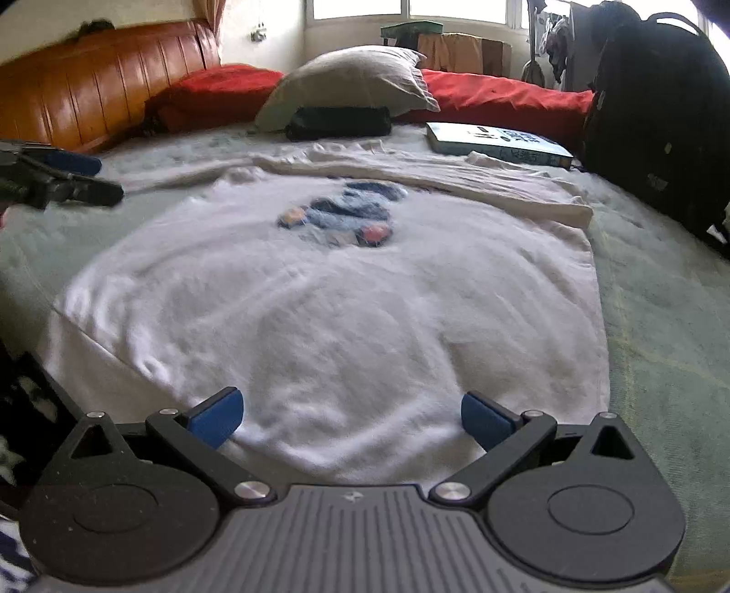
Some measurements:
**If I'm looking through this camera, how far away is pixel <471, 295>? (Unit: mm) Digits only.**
203

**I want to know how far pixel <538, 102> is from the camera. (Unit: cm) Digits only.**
62.8

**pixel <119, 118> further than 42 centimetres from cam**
Yep.

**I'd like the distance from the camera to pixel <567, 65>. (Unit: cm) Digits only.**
110.8

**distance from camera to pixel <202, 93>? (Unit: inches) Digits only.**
33.6

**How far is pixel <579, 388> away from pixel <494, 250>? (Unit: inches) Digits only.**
5.0

